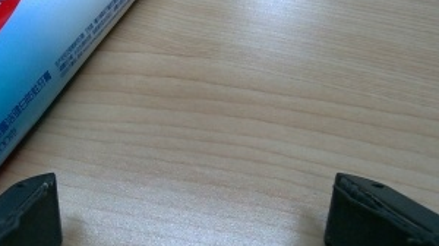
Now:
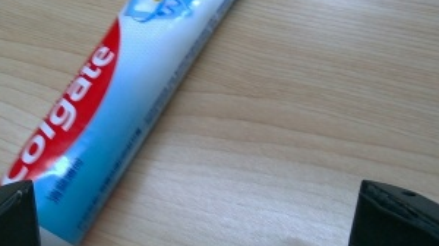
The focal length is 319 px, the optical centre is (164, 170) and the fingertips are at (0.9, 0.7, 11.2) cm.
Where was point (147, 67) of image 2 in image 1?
[60, 5]
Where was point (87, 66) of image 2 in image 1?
out of view
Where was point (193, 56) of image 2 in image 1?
[117, 12]
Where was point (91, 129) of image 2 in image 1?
out of view
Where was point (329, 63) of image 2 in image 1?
[260, 26]
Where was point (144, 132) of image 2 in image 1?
[55, 83]
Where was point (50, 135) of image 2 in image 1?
out of view
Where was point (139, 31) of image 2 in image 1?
out of view
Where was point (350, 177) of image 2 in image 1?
[289, 130]
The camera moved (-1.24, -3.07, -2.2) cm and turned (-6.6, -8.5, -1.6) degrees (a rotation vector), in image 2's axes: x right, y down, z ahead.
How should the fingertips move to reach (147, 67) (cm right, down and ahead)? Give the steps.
Match in image 1: (60, 5)
Lens distortion: small
With the camera's turn undone = (60, 5) rotated by (6.6, 8.5, 1.6) degrees = (110, -40)
Disparity in y = -40 - 67 = -107 px
Pixels from centre = -40 - 170 = -210 px
Depth = (focal length * move down - pixels from centre * move ahead) / disparity = (319 * (-3.07) - (-210) * (-2.2)) / (-107) = (-979.33 - 462) / (-107) = -1441.33 / (-107) = 13.5 cm
Right of the camera = (x - centre x) * depth / focal length = (147 - 164) * 13.5 / 319 = -0.7 cm
Down from the camera = (y - centre y) * depth / focal length = (67 - 170) * 13.5 / 319 = -4.4 cm
From the fingertips = (right, down, depth) - fingertips = (-0.7, -4.4, 13.5) - (0.9, 0.7, 11.2) = (-1.6, -5.1, 2.3) cm
Between the fingers? no
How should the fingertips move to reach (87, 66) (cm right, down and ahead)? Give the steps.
Match in image 1: out of view, so can't triangulate
Estimated depth ≈ 13.5 cm
Right of the camera = (x - centre x) * depth / focal length = (87 - 164) * 13.5 / 319 = -3.3 cm
Down from the camera = (y - centre y) * depth / focal length = (66 - 170) * 13.5 / 319 = -4.4 cm
From the fingertips = (right, down, depth) - fingertips = (-3.3, -4.4, 13.5) - (0.9, 0.7, 11.2) = (-4.2, -5.1, 2.3) cm
Between the fingers? no
